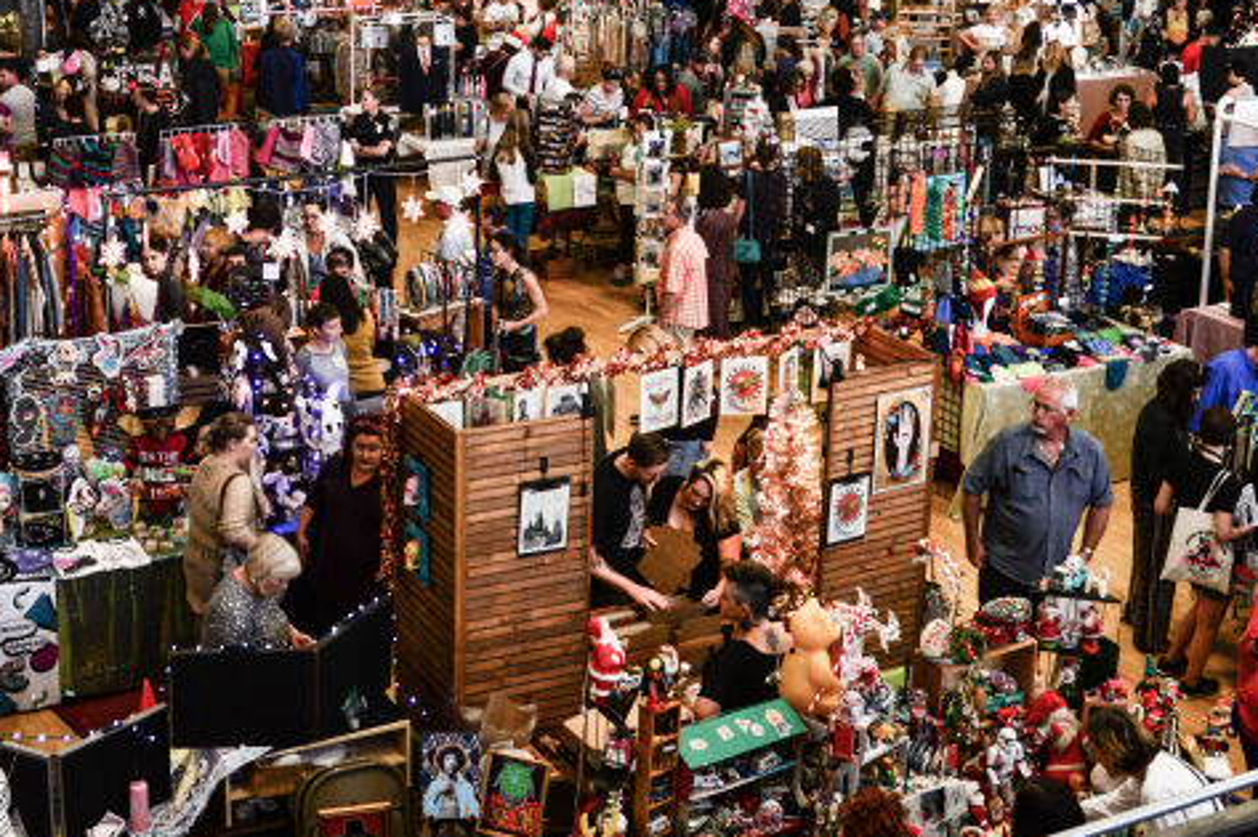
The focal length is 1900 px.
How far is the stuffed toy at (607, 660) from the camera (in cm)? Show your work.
Edges: (607, 617), (607, 712)
Real span ≈ 29.0 cm
Span in pixels = 712 − 617 = 95 px
Distance = focal length × real span / span in pixels = 1900 × 29.0 / 95 = 580.0 cm
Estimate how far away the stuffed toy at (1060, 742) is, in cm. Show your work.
Edges: (1057, 690), (1073, 790)
Real span ≈ 28.6 cm
Span in pixels = √((1073 − 1057)² + (790 − 690)²) = 101 px
Distance = focal length × real span / span in pixels = 1900 × 28.6 / 101 = 538.0 cm
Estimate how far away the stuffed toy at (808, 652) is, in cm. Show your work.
Edges: (810, 598), (810, 719)
Real span ≈ 34.7 cm
Span in pixels = 719 − 598 = 121 px
Distance = focal length × real span / span in pixels = 1900 × 34.7 / 121 = 544.9 cm
